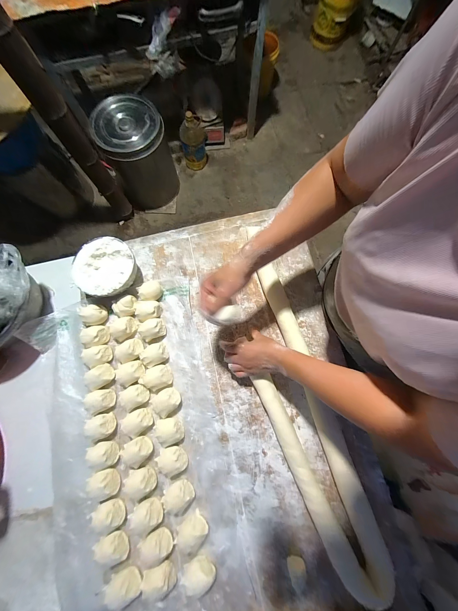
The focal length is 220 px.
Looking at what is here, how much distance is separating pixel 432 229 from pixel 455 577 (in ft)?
2.918

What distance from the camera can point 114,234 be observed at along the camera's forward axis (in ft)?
4.936

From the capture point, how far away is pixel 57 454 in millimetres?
485

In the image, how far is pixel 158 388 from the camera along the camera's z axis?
48.8 cm

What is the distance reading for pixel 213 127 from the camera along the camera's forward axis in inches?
62.01

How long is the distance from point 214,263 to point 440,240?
1.450ft

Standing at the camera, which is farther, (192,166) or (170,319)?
(192,166)

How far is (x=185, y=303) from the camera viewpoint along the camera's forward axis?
0.534 meters

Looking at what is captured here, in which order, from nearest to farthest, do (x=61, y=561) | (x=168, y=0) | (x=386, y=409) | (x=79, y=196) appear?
1. (x=386, y=409)
2. (x=61, y=561)
3. (x=168, y=0)
4. (x=79, y=196)

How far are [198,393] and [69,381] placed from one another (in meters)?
0.317

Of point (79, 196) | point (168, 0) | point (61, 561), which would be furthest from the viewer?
point (79, 196)

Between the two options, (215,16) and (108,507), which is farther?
(215,16)

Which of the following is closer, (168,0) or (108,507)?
(108,507)

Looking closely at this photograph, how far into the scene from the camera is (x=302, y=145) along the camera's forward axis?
1.730 meters

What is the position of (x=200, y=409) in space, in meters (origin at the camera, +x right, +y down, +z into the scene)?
(-0.064, 0.237, 0.494)

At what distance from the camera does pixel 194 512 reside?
455mm

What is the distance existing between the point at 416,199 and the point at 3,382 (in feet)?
2.899

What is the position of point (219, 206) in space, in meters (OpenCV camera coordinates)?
(-0.077, -0.764, 1.660)

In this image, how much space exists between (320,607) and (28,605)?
1.962ft

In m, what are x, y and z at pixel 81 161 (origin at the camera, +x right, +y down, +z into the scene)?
(-0.735, -0.717, 1.073)

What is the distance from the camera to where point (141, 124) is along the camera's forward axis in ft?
3.760

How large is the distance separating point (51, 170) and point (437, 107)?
1.805m

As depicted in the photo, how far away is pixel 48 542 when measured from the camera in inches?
18.60
